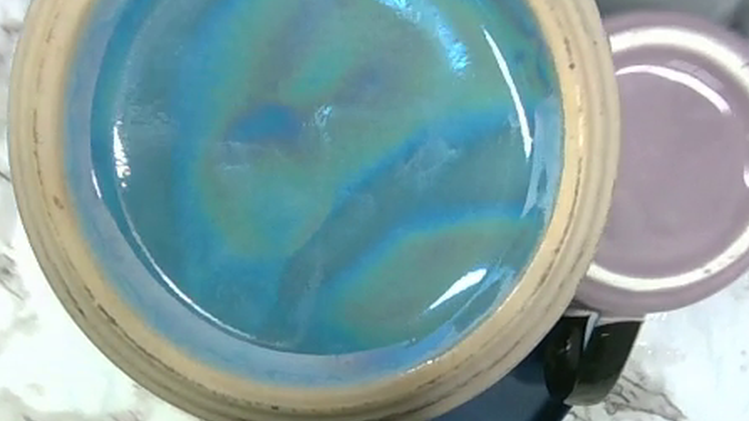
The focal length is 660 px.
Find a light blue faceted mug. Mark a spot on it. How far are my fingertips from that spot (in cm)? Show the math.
Where the fingertips would meet: at (336, 397), depth ≈ 14.9 cm
Light blue faceted mug: at (315, 131), depth ≈ 8.6 cm
Ahead = object depth - fingertip depth = 8.6 - 14.9 = -6.3 cm
Right of the fingertips ≈ 0.0 cm
Down from the fingertips ≈ -4.3 cm
Distance = √(ahead² + right² + down²) = √((-6.3)² + 0.0² + (-4.3)²) = 7.6 cm
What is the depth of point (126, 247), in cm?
8.7
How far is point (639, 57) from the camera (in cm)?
17.4
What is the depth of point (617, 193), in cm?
17.9
